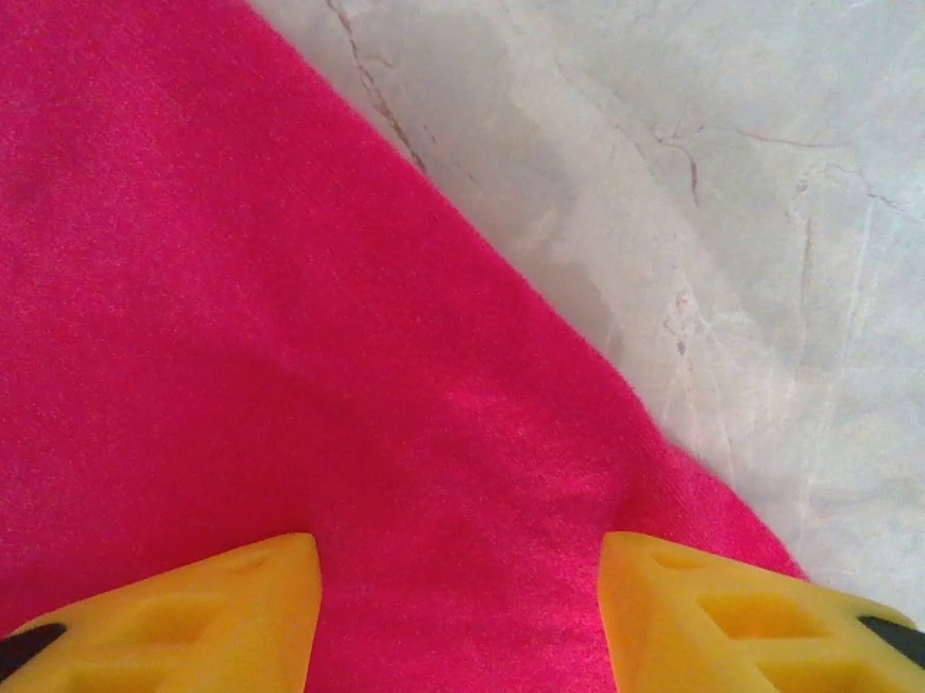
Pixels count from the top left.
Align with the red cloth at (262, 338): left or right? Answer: left
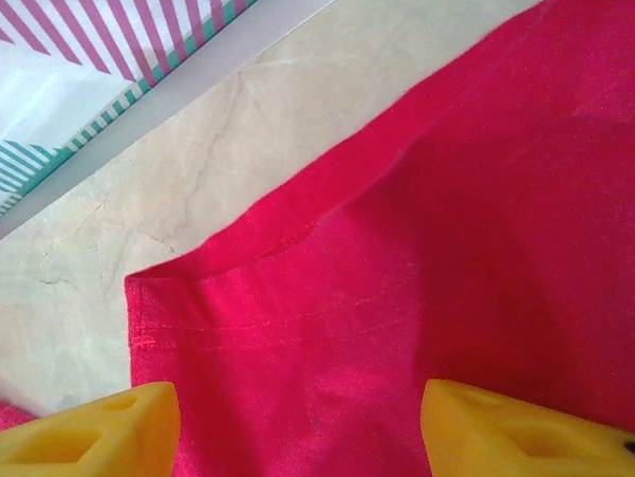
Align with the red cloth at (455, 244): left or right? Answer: right
